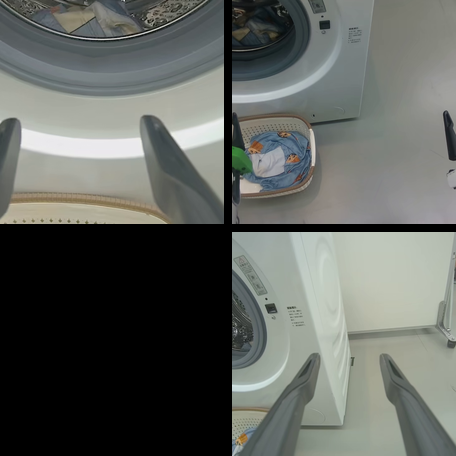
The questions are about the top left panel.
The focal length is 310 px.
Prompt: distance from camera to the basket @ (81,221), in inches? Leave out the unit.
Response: 16.7

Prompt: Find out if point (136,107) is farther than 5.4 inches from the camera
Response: yes

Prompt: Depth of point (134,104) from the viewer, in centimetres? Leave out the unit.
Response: 31.3

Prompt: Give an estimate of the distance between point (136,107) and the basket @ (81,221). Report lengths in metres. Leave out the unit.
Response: 0.193

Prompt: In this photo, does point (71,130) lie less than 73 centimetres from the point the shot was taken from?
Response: yes

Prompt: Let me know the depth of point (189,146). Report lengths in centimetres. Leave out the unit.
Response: 33.7

